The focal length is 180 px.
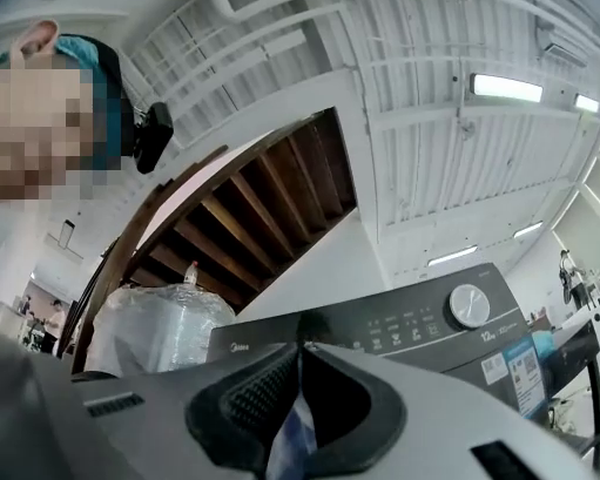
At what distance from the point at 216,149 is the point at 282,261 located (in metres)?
1.340

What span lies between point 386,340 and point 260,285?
1.915 meters

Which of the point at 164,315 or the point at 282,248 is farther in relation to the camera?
the point at 282,248

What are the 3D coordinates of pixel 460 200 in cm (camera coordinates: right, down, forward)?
(257.3, -70.4, 226.9)

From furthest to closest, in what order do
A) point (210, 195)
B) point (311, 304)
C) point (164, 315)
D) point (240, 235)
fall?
point (311, 304), point (240, 235), point (210, 195), point (164, 315)

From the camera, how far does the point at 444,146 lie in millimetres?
1656

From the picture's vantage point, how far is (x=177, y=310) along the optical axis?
1.812 ft

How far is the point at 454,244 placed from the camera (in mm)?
3045

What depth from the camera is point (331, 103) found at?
1.228 m

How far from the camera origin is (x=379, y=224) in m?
2.312

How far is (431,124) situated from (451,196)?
1.301 m

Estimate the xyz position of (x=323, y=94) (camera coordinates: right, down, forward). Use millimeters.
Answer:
(175, -1121, 1171)

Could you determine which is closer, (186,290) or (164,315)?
(164,315)

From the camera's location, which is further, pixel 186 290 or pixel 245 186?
pixel 245 186

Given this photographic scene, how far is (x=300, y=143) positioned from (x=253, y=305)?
1.751 meters

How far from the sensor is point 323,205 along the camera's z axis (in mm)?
2060

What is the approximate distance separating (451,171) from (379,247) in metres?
1.572

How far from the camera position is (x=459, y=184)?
6.740 ft

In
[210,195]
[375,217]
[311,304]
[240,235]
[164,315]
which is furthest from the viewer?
[375,217]

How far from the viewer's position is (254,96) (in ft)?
4.386

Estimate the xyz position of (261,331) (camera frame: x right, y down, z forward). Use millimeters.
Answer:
(-71, 164, 291)

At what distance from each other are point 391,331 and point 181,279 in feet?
5.371

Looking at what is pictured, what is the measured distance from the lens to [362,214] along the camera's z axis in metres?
2.158
